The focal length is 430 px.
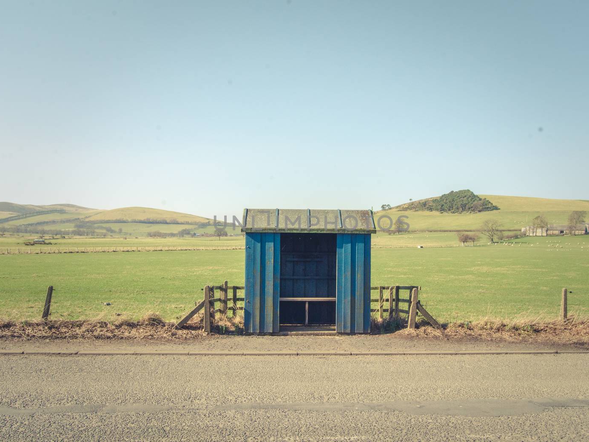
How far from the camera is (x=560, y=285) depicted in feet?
97.9

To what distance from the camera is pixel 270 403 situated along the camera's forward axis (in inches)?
270

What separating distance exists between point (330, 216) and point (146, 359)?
5.87 meters

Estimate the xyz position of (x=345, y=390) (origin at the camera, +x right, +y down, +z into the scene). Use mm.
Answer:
(880, 2918, 7413)

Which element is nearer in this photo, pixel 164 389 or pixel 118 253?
pixel 164 389

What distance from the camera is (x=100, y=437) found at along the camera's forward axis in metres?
5.70

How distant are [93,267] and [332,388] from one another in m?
42.4

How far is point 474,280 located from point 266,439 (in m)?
30.7

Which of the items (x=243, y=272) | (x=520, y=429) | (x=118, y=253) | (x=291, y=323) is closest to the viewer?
(x=520, y=429)

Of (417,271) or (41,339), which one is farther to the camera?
(417,271)

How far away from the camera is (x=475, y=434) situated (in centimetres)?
575

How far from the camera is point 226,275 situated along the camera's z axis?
37642 millimetres

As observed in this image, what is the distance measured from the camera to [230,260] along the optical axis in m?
58.0

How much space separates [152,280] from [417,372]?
2783 centimetres

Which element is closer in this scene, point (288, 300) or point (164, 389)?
point (164, 389)

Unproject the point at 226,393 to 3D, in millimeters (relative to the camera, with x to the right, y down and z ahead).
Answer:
(-1134, 2886, 7295)

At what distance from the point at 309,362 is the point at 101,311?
12.2 meters

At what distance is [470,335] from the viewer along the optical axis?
435 inches

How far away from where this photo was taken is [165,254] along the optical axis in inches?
2765

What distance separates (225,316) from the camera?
12500 millimetres

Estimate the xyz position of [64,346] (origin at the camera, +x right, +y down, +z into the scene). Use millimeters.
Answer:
(-5220, 2851, 10023)

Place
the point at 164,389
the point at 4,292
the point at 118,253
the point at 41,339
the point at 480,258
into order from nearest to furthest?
the point at 164,389, the point at 41,339, the point at 4,292, the point at 480,258, the point at 118,253

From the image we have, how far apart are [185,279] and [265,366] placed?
86.4 ft
